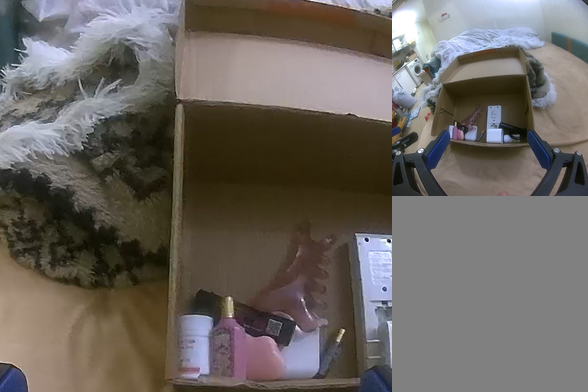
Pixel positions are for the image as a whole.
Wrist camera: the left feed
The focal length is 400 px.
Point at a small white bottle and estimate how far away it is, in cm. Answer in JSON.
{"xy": [193, 345], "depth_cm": 27.8}
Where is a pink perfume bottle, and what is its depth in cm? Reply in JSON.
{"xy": [228, 344], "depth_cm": 27.6}
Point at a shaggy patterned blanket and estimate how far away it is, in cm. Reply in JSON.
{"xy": [69, 171], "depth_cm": 31.0}
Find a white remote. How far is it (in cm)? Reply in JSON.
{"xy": [378, 281], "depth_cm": 30.7}
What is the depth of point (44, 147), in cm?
31.1
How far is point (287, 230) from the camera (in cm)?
34.2
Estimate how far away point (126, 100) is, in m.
0.315
